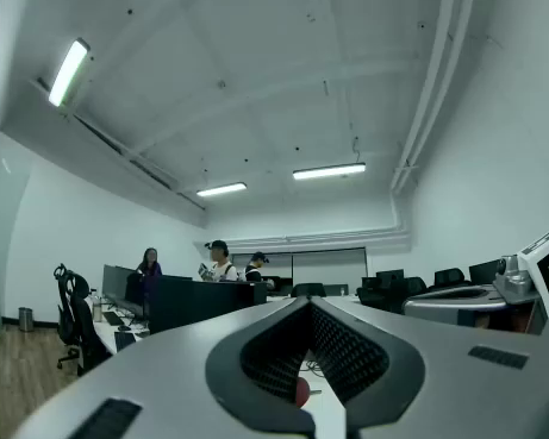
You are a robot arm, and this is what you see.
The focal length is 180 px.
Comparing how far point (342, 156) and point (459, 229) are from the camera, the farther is point (342, 156).
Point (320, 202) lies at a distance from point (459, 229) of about 2.93 metres.
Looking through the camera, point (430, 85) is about 1.04 metres away.
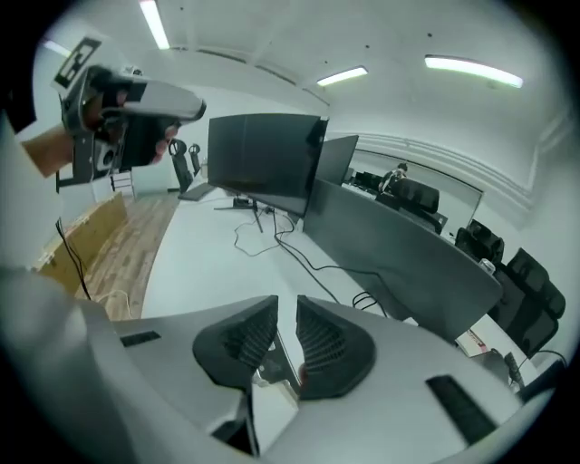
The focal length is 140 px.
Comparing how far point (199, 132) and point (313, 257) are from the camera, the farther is point (199, 132).
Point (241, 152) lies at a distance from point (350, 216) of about 0.52 metres.
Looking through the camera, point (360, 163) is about 3.48 metres away.
